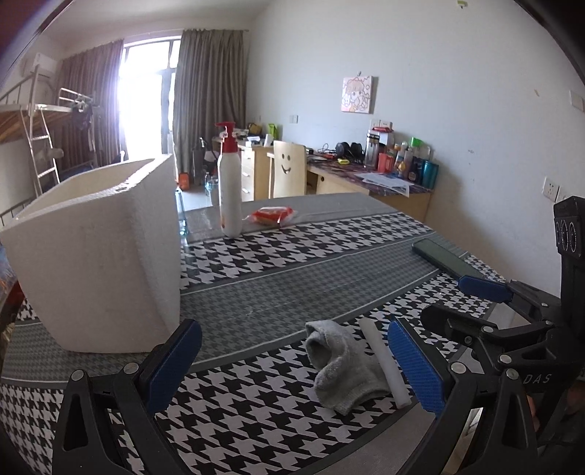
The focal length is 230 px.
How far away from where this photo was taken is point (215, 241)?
37.1 centimetres

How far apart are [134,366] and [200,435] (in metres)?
0.118

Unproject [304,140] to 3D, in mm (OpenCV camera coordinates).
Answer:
(97, -1106, 1993)

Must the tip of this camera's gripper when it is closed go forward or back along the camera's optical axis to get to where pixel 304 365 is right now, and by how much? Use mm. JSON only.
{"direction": "forward", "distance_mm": 64}

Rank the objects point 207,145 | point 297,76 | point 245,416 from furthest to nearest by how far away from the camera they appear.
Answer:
point 207,145 → point 297,76 → point 245,416

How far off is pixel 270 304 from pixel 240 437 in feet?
0.511

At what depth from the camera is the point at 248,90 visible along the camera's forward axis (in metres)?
2.858

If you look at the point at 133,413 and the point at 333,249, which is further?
the point at 333,249

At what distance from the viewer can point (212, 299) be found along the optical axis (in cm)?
25.7

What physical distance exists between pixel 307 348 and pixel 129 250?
0.534ft

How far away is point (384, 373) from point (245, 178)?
2.066 meters

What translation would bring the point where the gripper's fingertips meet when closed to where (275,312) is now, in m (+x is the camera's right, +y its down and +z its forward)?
(-0.021, 0.031, 0.120)

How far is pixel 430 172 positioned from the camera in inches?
38.73

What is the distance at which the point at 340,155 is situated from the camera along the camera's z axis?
132.4 cm

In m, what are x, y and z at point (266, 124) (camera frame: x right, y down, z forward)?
(-0.358, -1.713, 2.586)

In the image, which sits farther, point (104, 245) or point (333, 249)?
point (333, 249)

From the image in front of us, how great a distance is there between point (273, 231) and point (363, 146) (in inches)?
52.37

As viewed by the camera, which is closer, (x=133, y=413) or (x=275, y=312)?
(x=133, y=413)

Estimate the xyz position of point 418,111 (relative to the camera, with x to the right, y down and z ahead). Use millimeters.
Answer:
(718, -824, 955)

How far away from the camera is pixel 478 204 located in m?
0.833

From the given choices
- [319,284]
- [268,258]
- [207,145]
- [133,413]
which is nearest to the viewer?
[133,413]

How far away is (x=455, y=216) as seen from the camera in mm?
964

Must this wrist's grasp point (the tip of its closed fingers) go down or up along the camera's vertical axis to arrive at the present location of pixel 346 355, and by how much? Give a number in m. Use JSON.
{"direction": "down", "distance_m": 0.051}

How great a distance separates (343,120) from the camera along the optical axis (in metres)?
1.491

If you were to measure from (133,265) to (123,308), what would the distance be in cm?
4.7

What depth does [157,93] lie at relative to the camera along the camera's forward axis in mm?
2347

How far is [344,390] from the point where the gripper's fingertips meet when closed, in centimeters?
9.3
